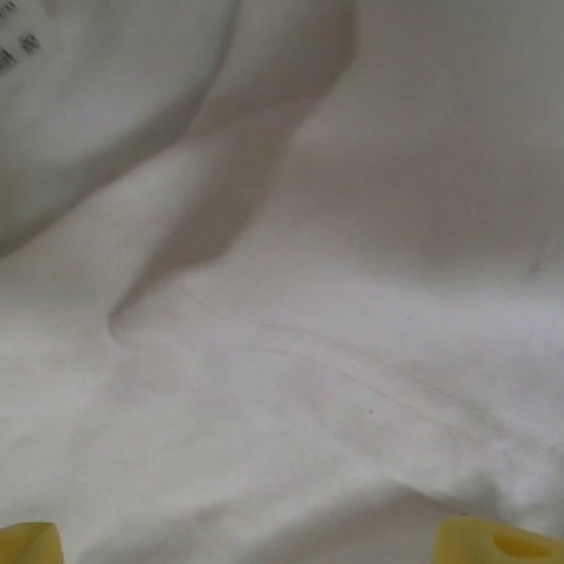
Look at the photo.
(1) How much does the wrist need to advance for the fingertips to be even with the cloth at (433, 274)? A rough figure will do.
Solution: 6cm
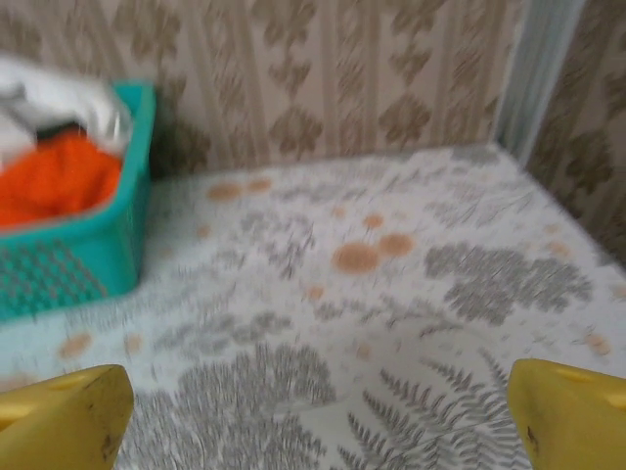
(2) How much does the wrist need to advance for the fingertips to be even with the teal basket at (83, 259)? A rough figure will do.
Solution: 17cm
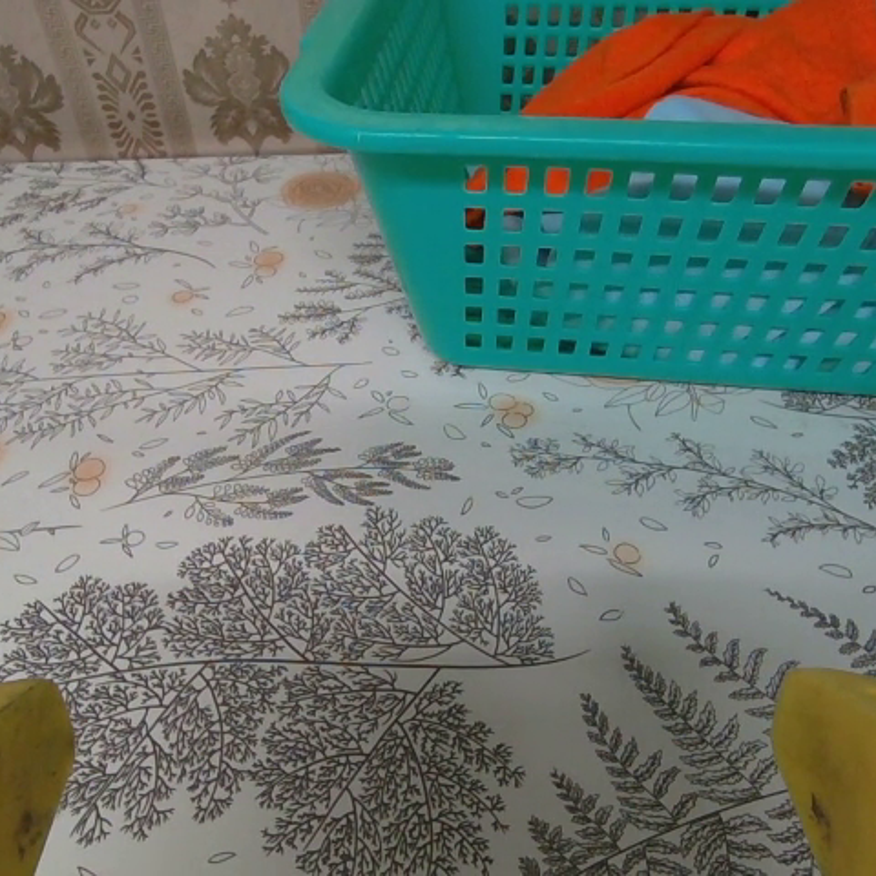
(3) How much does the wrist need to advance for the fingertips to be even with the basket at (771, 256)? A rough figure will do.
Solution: 13cm
